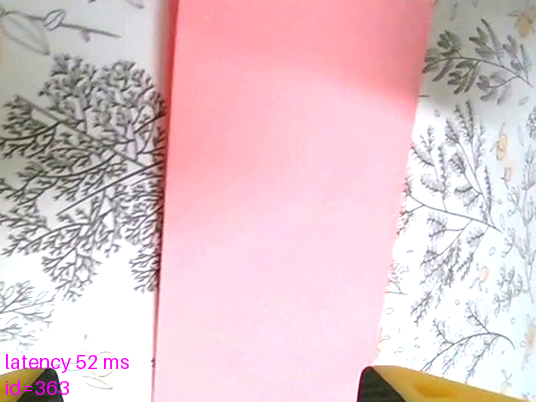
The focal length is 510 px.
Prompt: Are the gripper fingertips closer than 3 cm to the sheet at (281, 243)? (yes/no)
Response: No

